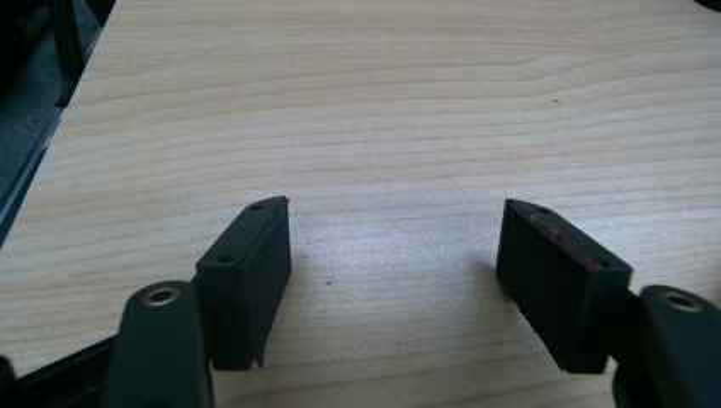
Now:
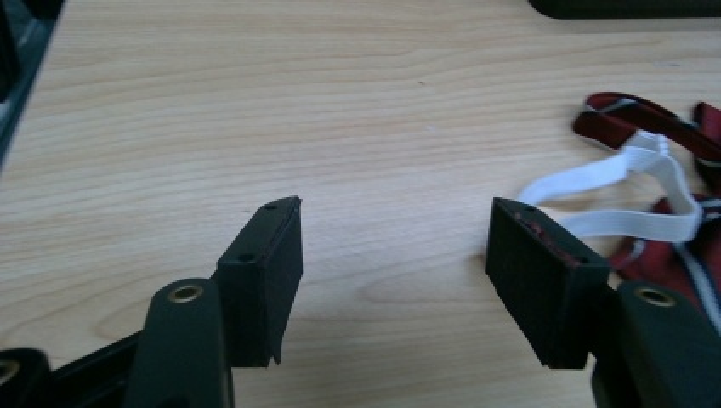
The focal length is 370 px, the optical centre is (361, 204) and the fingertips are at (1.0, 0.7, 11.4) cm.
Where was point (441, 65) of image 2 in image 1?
[579, 77]
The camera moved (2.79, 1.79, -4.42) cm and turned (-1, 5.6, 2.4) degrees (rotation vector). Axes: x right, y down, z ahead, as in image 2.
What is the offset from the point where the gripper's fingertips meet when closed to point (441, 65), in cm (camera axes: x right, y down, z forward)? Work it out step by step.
Match in image 1: (579, 77)
Lens distortion: small
Corrected for the turn = (579, 77) rotated by (1, -5.6, -2.4) degrees = (529, 68)
Parallax in x = 529 - 441 = 88 px
Pixels from centre = 529 - 361 = 168 px
Depth = (focal length × move right - pixels from centre × move ahead) / parallax = (370 × 2.79 - 168 × (-4.42)) / 88 = (1032.3 - (-742.56)) / 88 = 1774.86 / 88 = 20.2 cm
Right of the camera = (x - centre x) × depth / focal length = (441 - 361) × 20.2 / 370 = 4.4 cm
Down from the camera = (y - centre y) × depth / focal length = (65 - 204) × 20.2 / 370 = -7.6 cm
From the fingertips = (right, down, depth) - fingertips = (4.4, -7.6, 20.2) - (1.0, 0.7, 11.4) = (3.4, -8.3, 8.8) cm
Between the fingers? no
